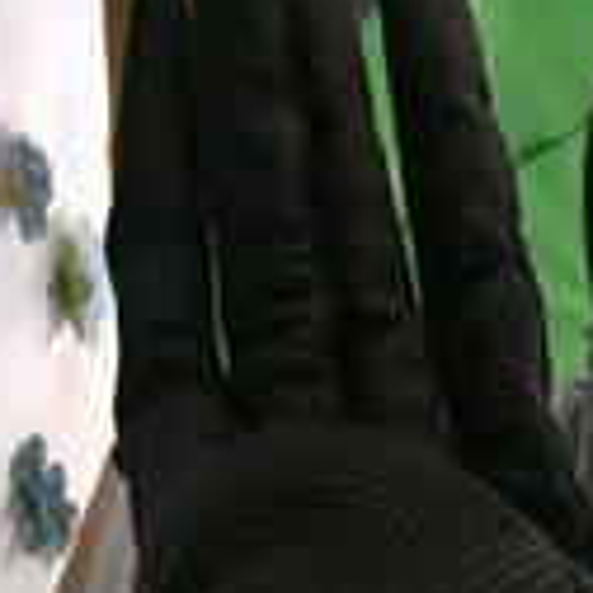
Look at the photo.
Euclidean distance point <68, 529> to point <35, 115> (mm) = 145
dist point <21, 327> to point <77, 68> (mm) = 108
depth reading for point <21, 327> (mm) = 326
camera depth of point <35, 115> (mm) = 327
dist point <40, 294> to point <585, 16> (mm) = 1378
point <40, 294> depth (from camera) (mm) = 344
closest to lens, point <68, 529> or point <585, 16> = point <68, 529>
